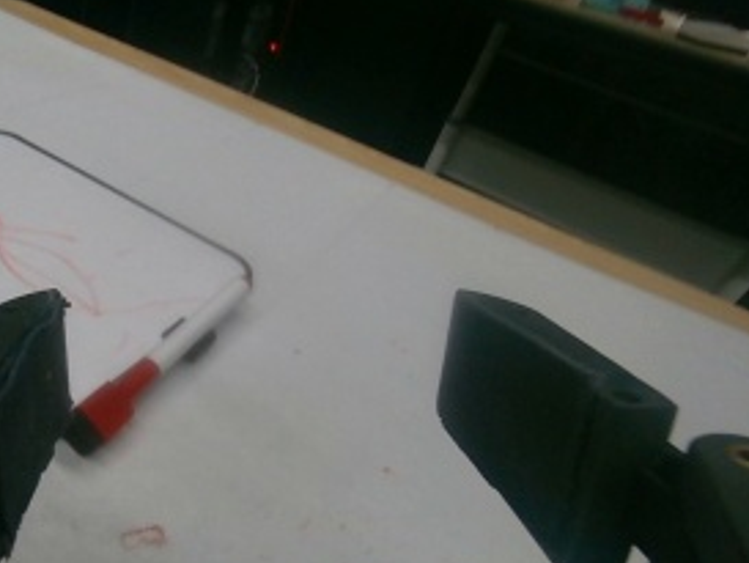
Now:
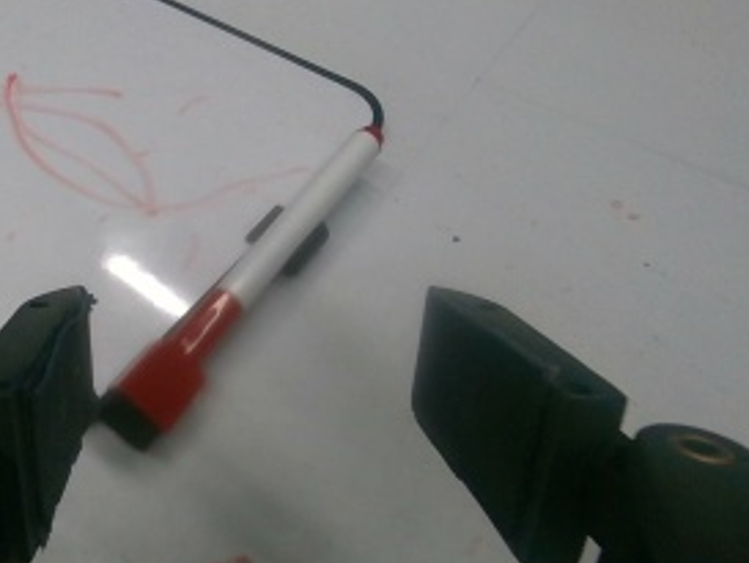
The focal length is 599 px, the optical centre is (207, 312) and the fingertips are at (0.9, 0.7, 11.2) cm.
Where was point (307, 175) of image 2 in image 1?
[202, 302]
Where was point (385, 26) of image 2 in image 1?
[254, 222]
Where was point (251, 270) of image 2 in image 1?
[165, 350]
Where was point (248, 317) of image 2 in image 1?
[162, 381]
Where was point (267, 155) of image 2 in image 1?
[175, 287]
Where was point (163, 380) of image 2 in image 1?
[107, 407]
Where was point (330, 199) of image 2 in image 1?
[218, 315]
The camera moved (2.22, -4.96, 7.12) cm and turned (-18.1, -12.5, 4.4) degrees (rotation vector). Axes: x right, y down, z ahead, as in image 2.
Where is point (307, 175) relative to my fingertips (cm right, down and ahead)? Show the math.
In image 1: (202, 302)
Lens distortion: small
Corrected for the turn = (202, 302) rotated by (18.1, 12.5, -4.4) degrees = (331, 97)
Shift in y = 97 - 175 = -78 px
Pixels from centre = 97 - 312 = -215 px
Depth = (focal length * move down - pixels from centre * move ahead) / shift = (599 * (-4.96) - (-215) * 7.12) / (-78) = (-2971.04 - (-1530.8)) / (-78) = -1440.24 / (-78) = 18.5 cm
Right of the camera = (x - centre x) * depth / focal length = (307 - 207) * 18.5 / 599 = 3.1 cm
Down from the camera = (y - centre y) * depth / focal length = (175 - 312) * 18.5 / 599 = -4.2 cm
Offset = (right, down, depth) - fingertips = (3.1, -4.2, 18.5) - (0.9, 0.7, 11.2) = (2.2, -4.9, 7.3) cm
If I closed now, would that point be between the fingertips? no
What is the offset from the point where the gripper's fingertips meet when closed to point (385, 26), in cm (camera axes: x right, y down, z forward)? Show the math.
In image 1: (254, 222)
Lens distortion: small, but the parallax is too slight for a reliable depth
Depth by eye ≈ 24.0 cm
Right of the camera ≈ 7.2 cm
Down from the camera ≈ -11.6 cm
Offset = (right, down, depth) - fingertips = (7.2, -11.6, 24.0) - (0.9, 0.7, 11.2) = (6.3, -12.3, 12.8) cm
If I closed now, would that point be between the fingertips? no
